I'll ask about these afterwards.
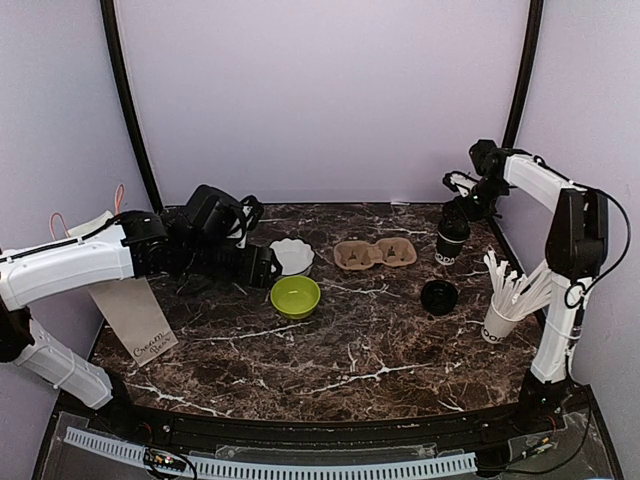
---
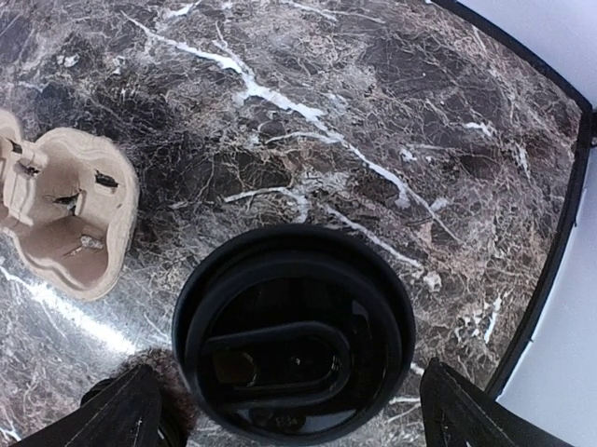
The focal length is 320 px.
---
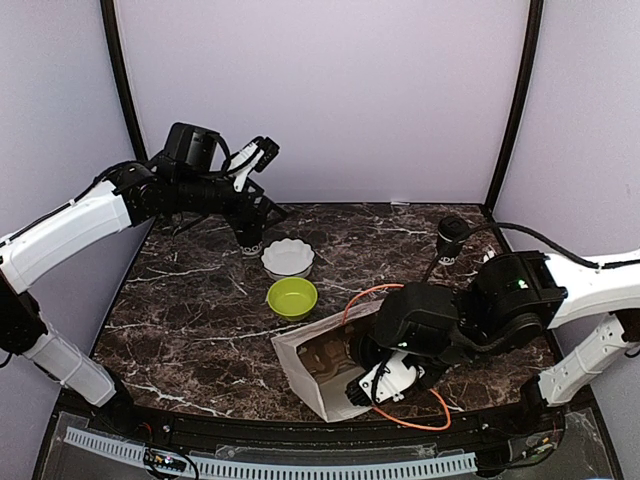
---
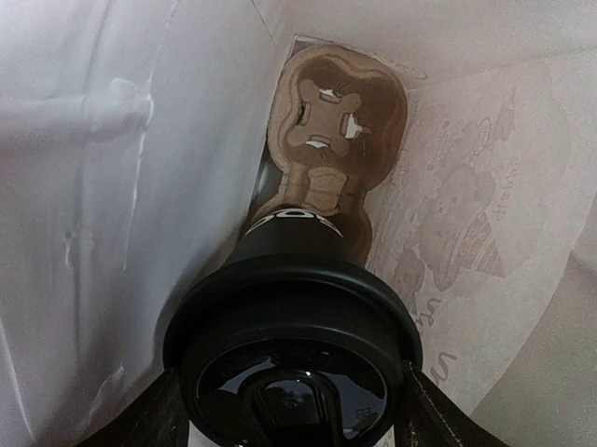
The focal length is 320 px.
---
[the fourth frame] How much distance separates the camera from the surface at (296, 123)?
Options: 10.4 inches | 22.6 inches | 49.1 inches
10.4 inches
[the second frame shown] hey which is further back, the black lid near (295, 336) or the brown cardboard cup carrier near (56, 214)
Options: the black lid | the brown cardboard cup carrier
the brown cardboard cup carrier
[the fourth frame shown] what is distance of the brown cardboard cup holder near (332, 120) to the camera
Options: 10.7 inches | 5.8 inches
10.7 inches
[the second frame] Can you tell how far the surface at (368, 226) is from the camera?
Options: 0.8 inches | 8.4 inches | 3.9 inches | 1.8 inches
8.4 inches
